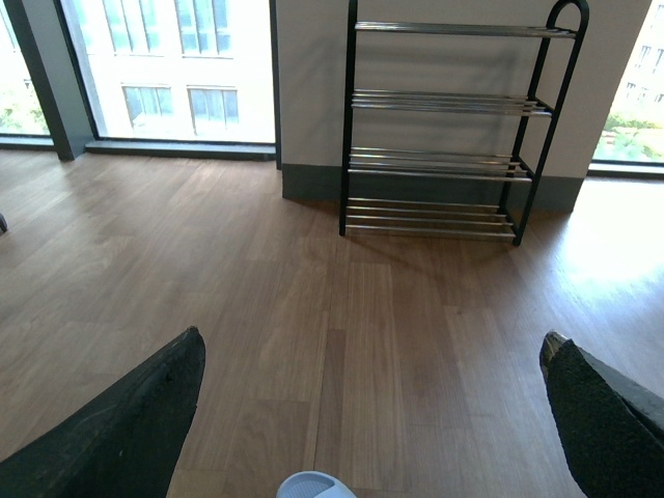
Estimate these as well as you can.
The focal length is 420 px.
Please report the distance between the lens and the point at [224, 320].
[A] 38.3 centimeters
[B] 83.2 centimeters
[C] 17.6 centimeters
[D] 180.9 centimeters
B
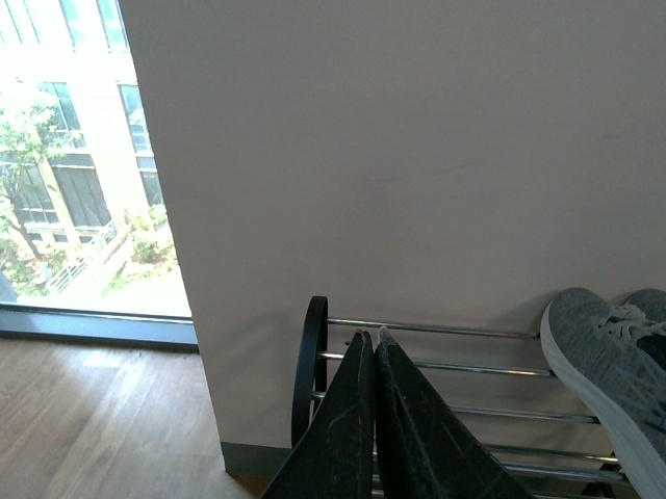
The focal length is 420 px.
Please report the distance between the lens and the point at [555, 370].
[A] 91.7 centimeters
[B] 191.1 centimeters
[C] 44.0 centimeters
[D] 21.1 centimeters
C
